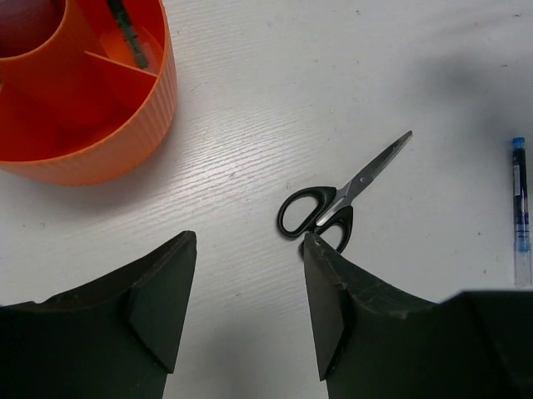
[INFO] the blue pen at pixel (522,244) left/right from fingers (centimeters): right by 25.1
[INFO] forward end effector travel left to the blue pen at pixel (522,244) (centimeters): 8.2
